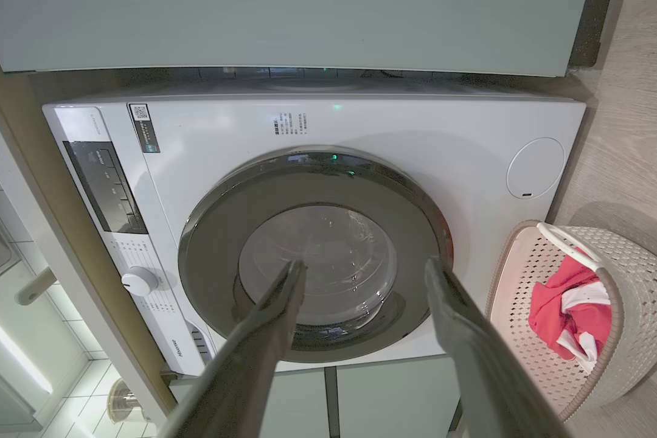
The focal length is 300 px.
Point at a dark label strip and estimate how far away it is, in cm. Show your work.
Pixel: (143, 126)
Endpoints: (136, 103), (153, 153)
Span in the image = √((153 − 136)² + (153 − 103)²) = 53 px
Actual span ≈ 6.9 cm
Distance = focal length × actual span ÷ span in the image = 300 × 6.9 ÷ 53 = 39.1 cm
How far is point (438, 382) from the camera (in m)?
0.83
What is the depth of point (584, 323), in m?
0.43
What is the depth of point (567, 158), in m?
0.54
